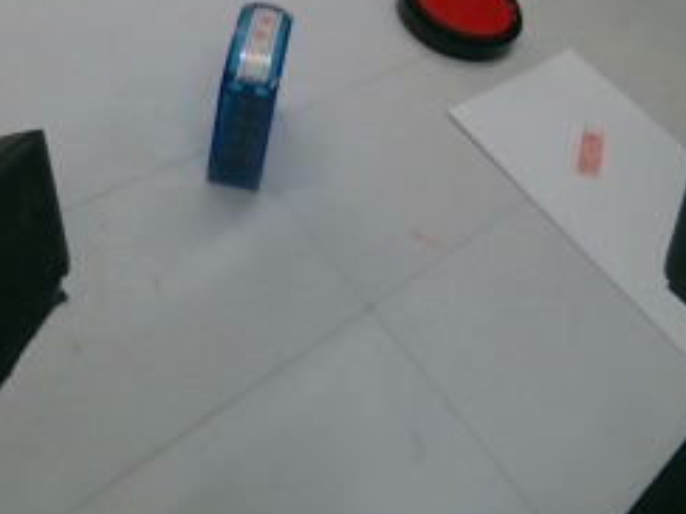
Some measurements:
### Okay, and how long is the upright blue stamp @ <249, 94>? Reply in plain English.
Around 0.069 m long.

### Find the true width of the upright blue stamp @ <249, 94>. Reply in plain English.
Something like 0.018 m.

### What depth does the camera see the upright blue stamp @ <249, 94> at? Reply in plain English.
That's 0.212 m.

